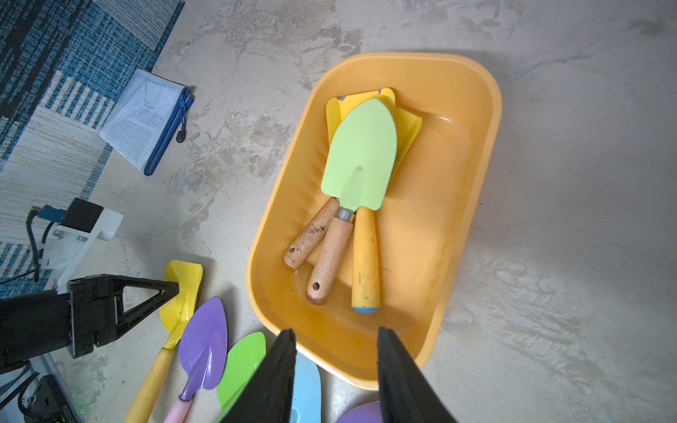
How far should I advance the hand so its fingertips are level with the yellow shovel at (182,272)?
190 mm.
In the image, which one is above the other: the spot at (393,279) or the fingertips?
The spot at (393,279).
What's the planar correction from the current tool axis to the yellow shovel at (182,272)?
Left by 209 mm, down by 129 mm.
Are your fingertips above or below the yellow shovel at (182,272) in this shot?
Below.
